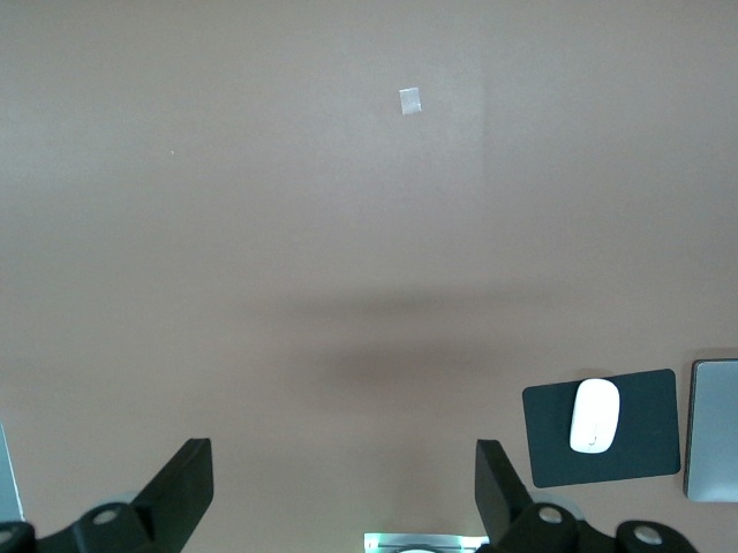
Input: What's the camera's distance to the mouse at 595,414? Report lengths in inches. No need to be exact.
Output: 24 in.
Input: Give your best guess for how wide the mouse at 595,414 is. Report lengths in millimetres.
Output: 60 mm.
